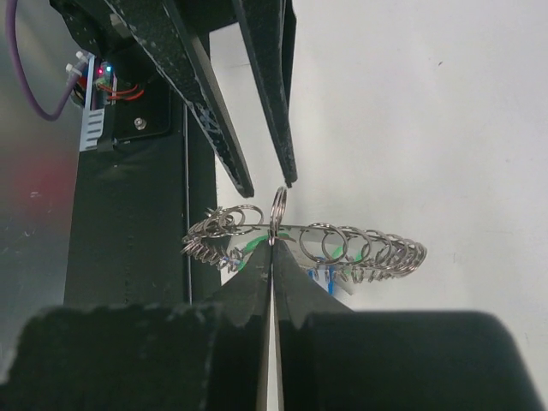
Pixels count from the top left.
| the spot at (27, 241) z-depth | 36.5 cm |
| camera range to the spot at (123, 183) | 37.3 cm |
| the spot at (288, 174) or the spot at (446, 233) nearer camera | the spot at (288, 174) |
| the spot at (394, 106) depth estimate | 37.1 cm |
